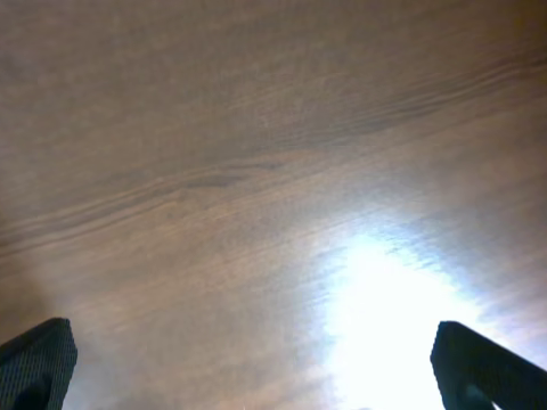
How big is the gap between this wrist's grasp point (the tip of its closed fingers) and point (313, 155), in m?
0.28

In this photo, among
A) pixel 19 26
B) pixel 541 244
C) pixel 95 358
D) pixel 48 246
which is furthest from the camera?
pixel 541 244

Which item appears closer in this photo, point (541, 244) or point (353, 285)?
point (353, 285)

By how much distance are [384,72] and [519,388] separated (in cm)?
33.9

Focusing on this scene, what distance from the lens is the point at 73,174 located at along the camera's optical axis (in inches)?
12.98

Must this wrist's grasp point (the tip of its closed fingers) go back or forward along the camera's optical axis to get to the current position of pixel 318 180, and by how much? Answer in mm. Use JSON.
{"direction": "forward", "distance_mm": 274}

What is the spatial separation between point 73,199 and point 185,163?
10.9 cm

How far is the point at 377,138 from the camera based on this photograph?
37.1 cm

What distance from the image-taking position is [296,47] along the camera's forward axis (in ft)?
1.12

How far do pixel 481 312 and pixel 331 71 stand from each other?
0.32 metres

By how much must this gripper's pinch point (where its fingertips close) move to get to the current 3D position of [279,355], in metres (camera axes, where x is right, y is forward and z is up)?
(0.012, 0.304, -0.128)

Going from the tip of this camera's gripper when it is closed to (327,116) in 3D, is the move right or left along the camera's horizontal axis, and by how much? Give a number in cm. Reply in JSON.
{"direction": "right", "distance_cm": 5.7}

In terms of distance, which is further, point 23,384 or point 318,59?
point 318,59

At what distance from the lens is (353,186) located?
0.38 meters

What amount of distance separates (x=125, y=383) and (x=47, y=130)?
0.866 feet

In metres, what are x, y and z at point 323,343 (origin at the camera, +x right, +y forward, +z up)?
(0.053, 0.404, -0.150)

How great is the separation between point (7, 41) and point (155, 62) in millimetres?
125

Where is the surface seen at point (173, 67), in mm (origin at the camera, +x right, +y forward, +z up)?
(-90, 327, 124)

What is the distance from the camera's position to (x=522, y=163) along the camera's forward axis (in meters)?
0.40

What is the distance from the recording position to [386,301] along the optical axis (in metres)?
0.41

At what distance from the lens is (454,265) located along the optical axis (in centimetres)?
41.3

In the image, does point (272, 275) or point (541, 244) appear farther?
point (541, 244)

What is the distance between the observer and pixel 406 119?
0.37 m

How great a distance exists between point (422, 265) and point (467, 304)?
7.6cm

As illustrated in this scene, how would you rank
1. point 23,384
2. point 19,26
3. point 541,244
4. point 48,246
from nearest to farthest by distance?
point 23,384
point 19,26
point 48,246
point 541,244

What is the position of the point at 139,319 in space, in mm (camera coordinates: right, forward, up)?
(-135, 365, -115)

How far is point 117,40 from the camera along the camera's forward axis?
316 millimetres
